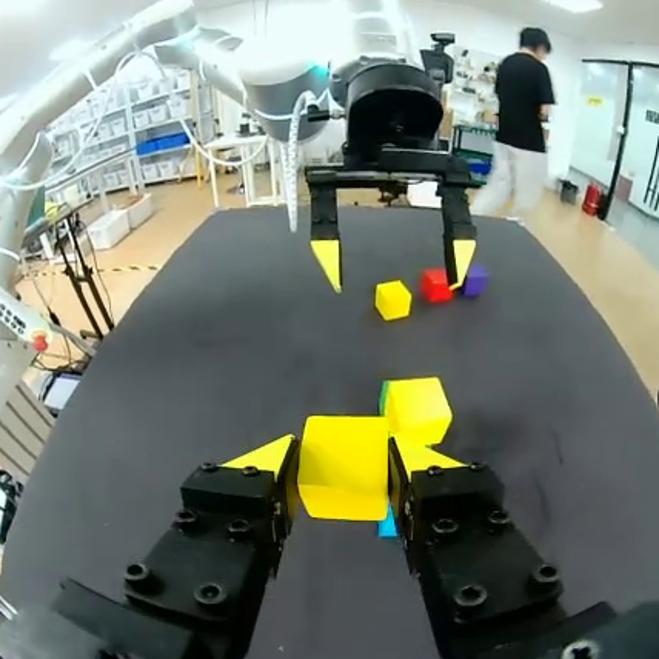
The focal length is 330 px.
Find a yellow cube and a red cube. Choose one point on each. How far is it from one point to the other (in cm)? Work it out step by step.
Yellow cube: pixel (394, 297), depth ≈ 35.7 cm
Red cube: pixel (434, 287), depth ≈ 38.5 cm
Offset across the image ≈ 5.5 cm
Depth offset = 38.5 − 35.7 = 2.8 cm
Straight-line distance = √(offset across the image² + depth offset²) = √(5.5² + 2.8²) = 6.2 cm
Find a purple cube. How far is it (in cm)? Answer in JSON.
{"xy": [476, 279], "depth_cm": 39.8}
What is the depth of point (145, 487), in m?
0.195
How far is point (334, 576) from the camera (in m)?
0.162
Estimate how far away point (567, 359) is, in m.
0.320
